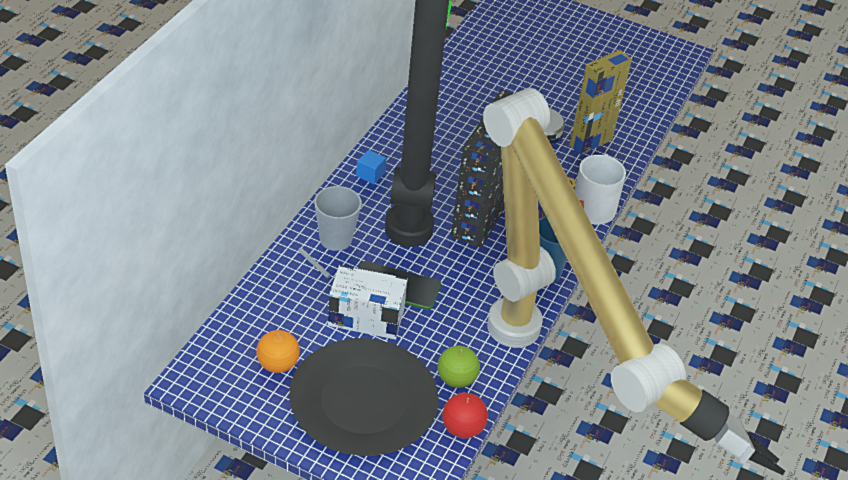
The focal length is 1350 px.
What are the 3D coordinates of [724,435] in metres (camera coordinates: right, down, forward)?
(0.399, 0.260, 1.792)

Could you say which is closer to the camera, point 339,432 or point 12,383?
point 339,432

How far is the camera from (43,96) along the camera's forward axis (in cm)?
377.9

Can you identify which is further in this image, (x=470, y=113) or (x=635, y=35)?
(x=635, y=35)

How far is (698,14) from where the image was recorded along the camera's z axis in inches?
170.94

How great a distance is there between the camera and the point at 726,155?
3.853 meters

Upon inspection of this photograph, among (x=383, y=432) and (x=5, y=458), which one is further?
(x=5, y=458)

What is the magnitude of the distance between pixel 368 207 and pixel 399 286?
0.283 m

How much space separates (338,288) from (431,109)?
0.329 meters

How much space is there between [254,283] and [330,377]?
9.61 inches

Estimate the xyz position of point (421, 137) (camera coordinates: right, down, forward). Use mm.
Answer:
(-4, -169, 2221)

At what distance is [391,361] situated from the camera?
86.51 inches

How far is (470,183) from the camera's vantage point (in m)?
2.323

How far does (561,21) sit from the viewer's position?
9.612 ft

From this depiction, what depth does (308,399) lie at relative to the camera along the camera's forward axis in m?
2.128

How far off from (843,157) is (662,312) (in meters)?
0.892

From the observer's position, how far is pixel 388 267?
2350mm
